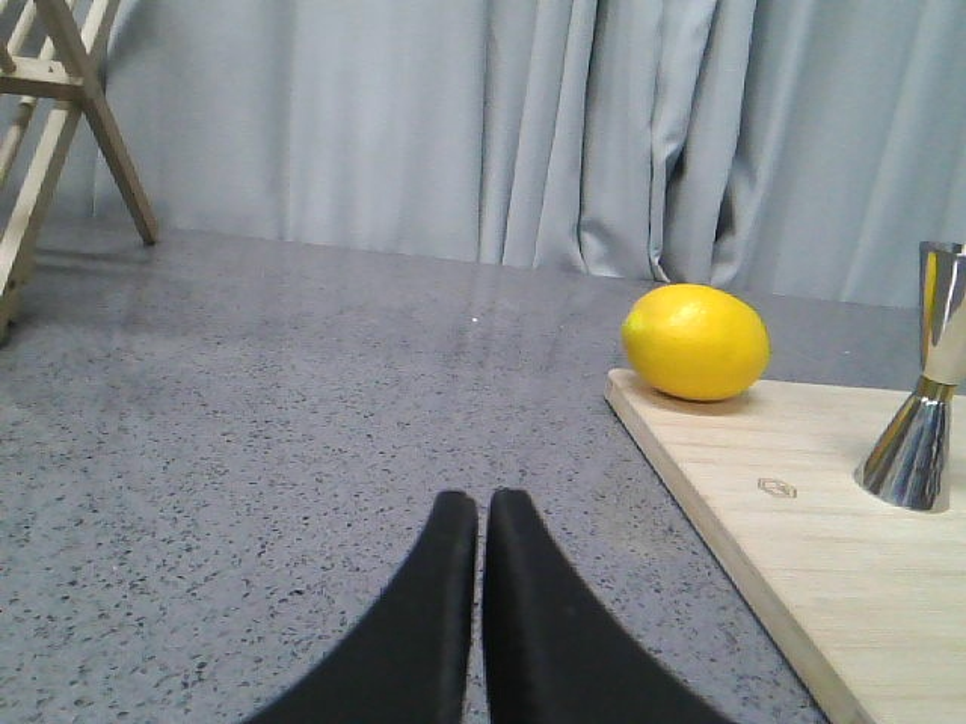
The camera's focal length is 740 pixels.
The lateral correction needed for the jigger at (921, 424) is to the right.
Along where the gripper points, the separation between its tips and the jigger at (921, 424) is 201 mm.
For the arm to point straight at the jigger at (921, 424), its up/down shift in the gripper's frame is 86 mm down.
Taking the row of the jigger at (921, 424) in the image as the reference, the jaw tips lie below it.
